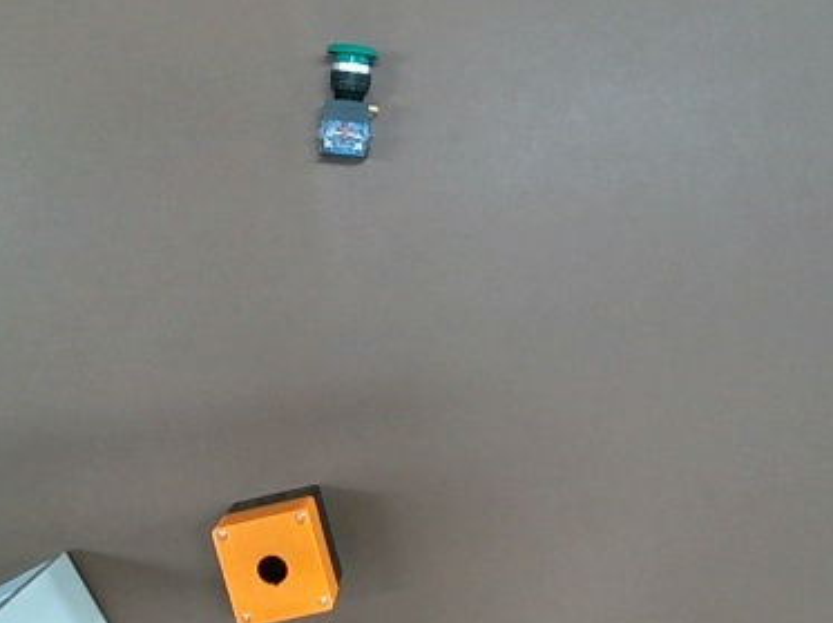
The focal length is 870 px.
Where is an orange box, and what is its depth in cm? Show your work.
Pixel: (273, 543)
Edge pixels: (262, 499), (292, 618)
Size in the image = sqrt((292 - 262)^2 + (618 - 499)^2) = 123 px
True size: about 8.8 cm
Distance from the camera = focal length * true size / size in the image = 870 * 8.8 / 123 = 62.2 cm
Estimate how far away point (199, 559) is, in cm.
68.3
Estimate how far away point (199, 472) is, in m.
0.68
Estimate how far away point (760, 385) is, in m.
0.65
